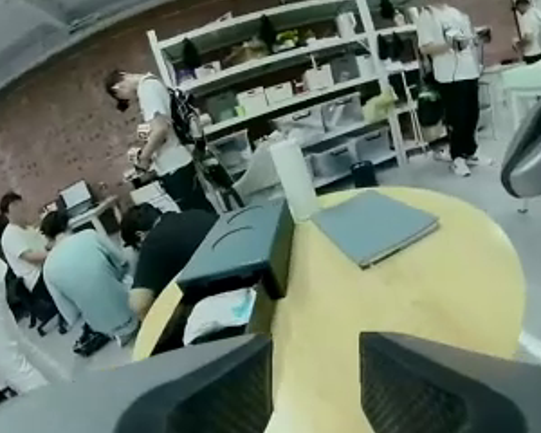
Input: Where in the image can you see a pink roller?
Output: I can't tell, because I don't see any pink roller.
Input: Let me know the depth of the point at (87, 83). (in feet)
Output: It's about 9ft away.
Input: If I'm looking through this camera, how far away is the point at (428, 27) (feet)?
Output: Around 5ft.
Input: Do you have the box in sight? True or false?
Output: True.
